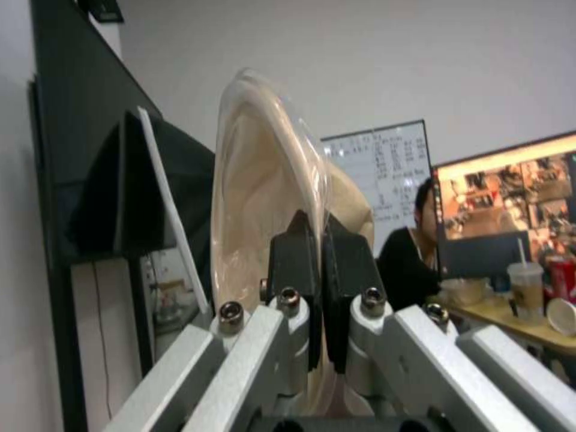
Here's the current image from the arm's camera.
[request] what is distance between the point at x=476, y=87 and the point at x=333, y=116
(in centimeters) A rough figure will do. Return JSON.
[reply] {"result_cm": 136}
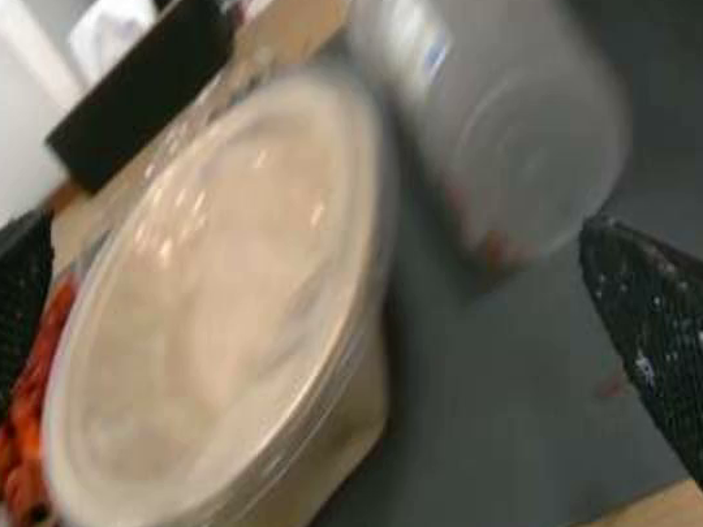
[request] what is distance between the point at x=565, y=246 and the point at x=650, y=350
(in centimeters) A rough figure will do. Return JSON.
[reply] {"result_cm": 12}
